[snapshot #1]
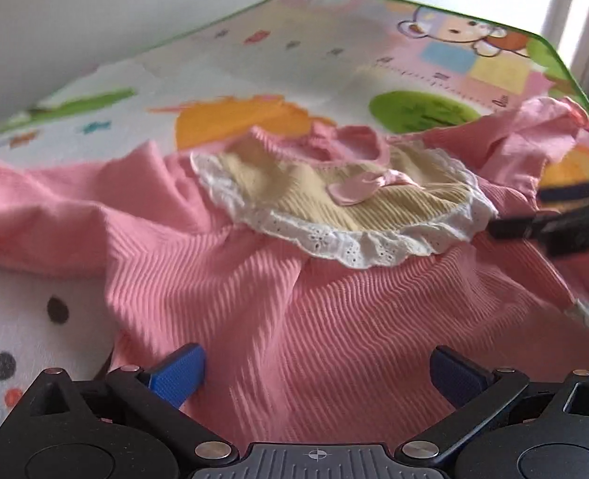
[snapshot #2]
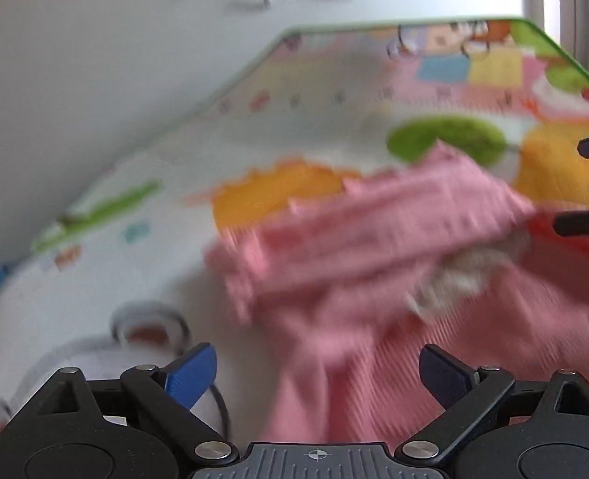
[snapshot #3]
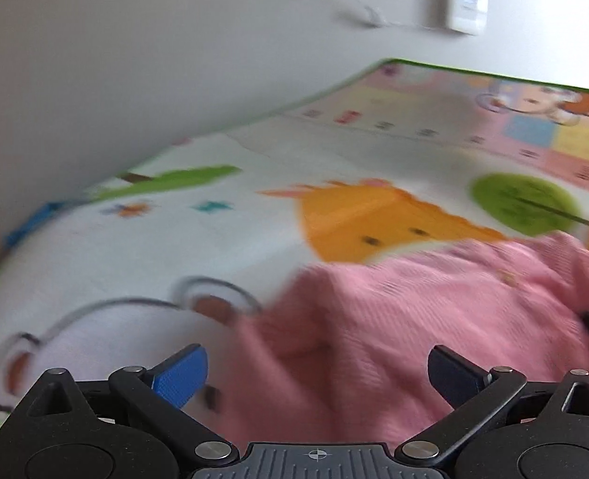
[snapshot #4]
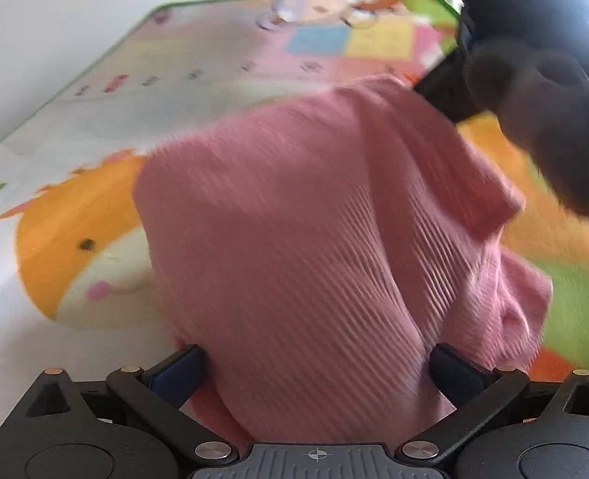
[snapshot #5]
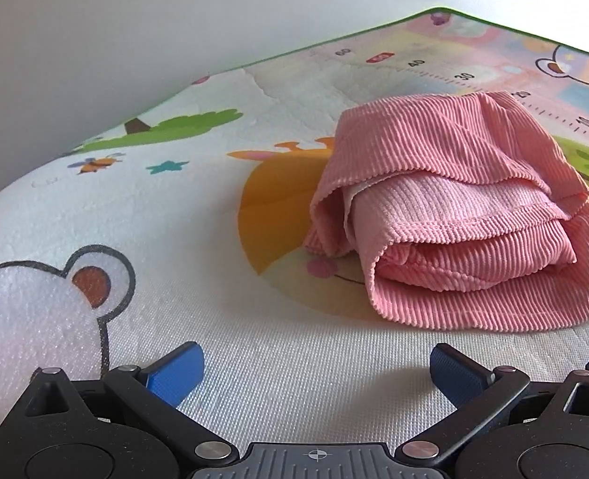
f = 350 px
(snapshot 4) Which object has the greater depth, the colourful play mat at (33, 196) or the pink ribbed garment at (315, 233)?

the colourful play mat

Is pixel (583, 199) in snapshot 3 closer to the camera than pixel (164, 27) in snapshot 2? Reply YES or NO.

YES

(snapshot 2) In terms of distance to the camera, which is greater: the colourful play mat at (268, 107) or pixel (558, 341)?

the colourful play mat at (268, 107)

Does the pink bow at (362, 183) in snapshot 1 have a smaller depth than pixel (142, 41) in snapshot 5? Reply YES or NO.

YES

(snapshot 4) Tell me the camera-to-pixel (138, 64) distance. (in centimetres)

approx. 58.9 cm

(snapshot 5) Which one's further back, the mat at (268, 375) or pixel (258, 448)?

the mat at (268, 375)

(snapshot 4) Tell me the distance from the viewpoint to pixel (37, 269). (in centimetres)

approx. 21.0 cm

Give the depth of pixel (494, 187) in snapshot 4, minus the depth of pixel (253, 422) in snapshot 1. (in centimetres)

2.0 cm

